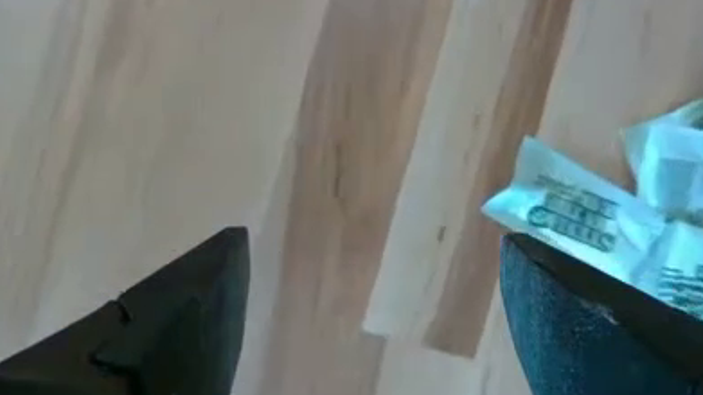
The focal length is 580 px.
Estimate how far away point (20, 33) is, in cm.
19.1
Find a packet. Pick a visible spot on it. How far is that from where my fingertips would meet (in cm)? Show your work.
Where the fingertips would meet: pixel (385, 263), depth ≈ 11.0 cm
Packet: pixel (561, 203), depth ≈ 21.3 cm
Forward = object depth - fingertip depth = 21.3 - 11.0 = 10.3 cm
Right of the fingertips ≈ 7.4 cm
Down from the fingertips ≈ -0.4 cm
Total distance = √(forward² + right² + down²) = √(10.3² + 7.4² + (-0.4)²) = 12.7 cm
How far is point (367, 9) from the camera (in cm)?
20.6
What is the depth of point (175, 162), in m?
0.198
